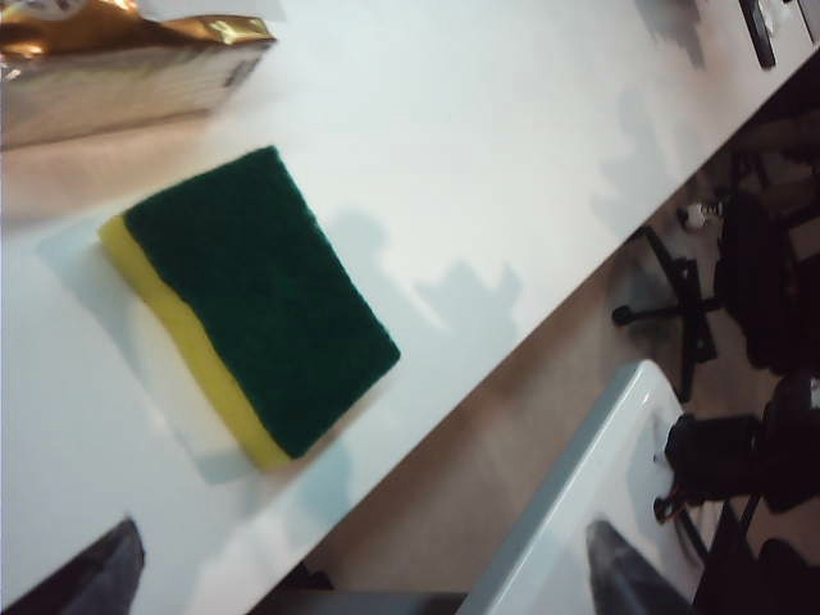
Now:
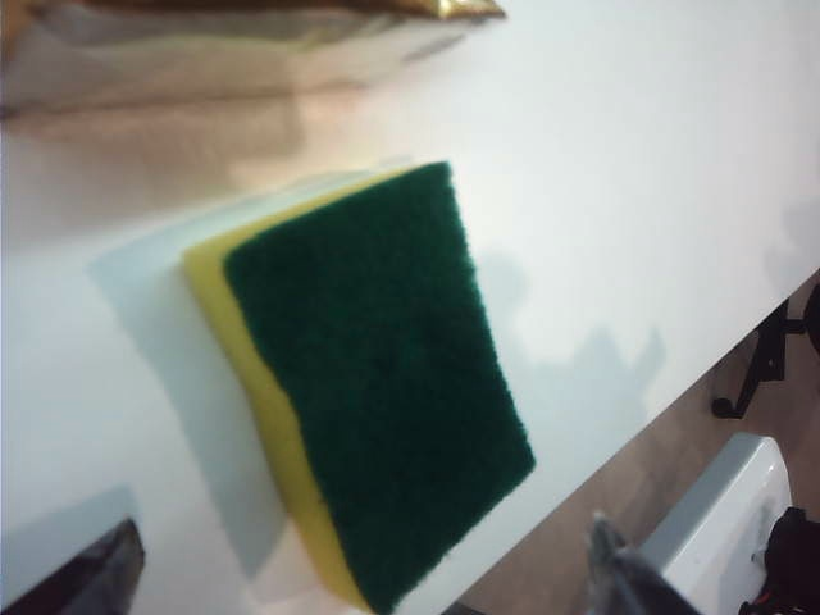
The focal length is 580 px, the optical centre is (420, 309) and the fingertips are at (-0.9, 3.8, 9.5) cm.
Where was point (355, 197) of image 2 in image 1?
[209, 173]
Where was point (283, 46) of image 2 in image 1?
[129, 76]
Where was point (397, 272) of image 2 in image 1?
[253, 220]
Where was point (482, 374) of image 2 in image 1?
[340, 291]
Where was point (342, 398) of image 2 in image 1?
[232, 308]
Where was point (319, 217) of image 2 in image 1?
[186, 185]
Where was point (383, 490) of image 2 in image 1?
[279, 370]
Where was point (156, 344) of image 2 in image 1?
[91, 296]
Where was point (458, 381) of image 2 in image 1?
[321, 296]
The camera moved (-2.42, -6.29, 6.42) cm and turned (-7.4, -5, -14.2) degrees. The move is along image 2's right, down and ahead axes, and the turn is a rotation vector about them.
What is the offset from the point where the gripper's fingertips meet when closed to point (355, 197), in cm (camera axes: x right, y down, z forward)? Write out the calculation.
Match in image 1: (209, 173)
Lens distortion: small
Corrected for the turn = (209, 173) rotated by (7.4, 5, 14.2) degrees = (306, 53)
Shift in y = 53 - 197 = -144 px
Pixels from centre = 53 - 309 = -256 px
Depth = (focal length × move down - pixels from centre × move ahead) / shift = (580 × (-6.29) - (-256) × 6.42) / (-144) = (-3648.2 - (-1643.52)) / (-144) = -2004.68 / (-144) = 13.9 cm
Right of the camera = (x - centre x) × depth / focal length = (355 - 420) × 13.9 / 580 = -1.6 cm
Down from the camera = (y - centre y) × depth / focal length = (197 - 309) × 13.9 / 580 = -2.7 cm
Offset = (right, down, depth) - fingertips = (-1.6, -2.7, 13.9) - (-0.9, 3.8, 9.5) = (-0.7, -6.5, 4.4) cm
Would closing now pinch that exact spot? no
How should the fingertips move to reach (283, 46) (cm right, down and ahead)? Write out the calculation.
Match in image 1: (129, 76)
Lens distortion: small
Corrected for the turn = (129, 76) rotated by (7.4, 5, 14.2) degrees = (248, -67)
Shift in y = -67 - 46 = -113 px
Pixels from centre = -67 - 309 = -376 px
Depth = (focal length × move down - pixels from centre × move ahead) / shift = (580 × (-6.29) - (-376) × 6.42) / (-113) = (-3648.2 - (-2413.92)) / (-113) = -1234.28 / (-113) = 10.9 cm
Right of the camera = (x - centre x) × depth / focal length = (283 - 420) × 10.9 / 580 = -2.6 cm
Down from the camera = (y - centre y) × depth / focal length = (46 - 309) × 10.9 / 580 = -4.9 cm
Offset = (right, down, depth) - fingertips = (-2.6, -4.9, 10.9) - (-0.9, 3.8, 9.5) = (-1.7, -8.7, 1.4) cm
Would closing now pinch that exact spot? no
